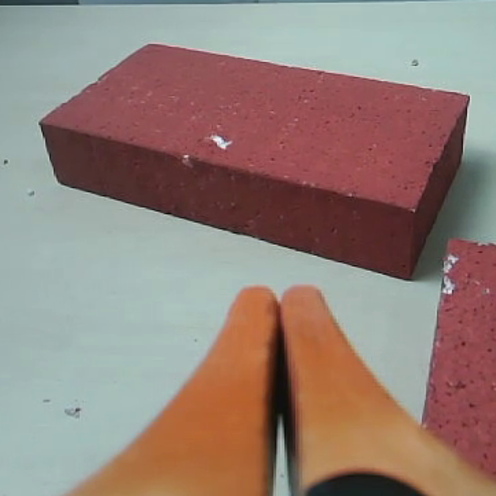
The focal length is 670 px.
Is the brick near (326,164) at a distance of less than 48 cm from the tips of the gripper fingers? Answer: Yes
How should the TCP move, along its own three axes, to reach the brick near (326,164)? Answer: Right: 2.7 cm / down: 5.8 cm / forward: 24.0 cm
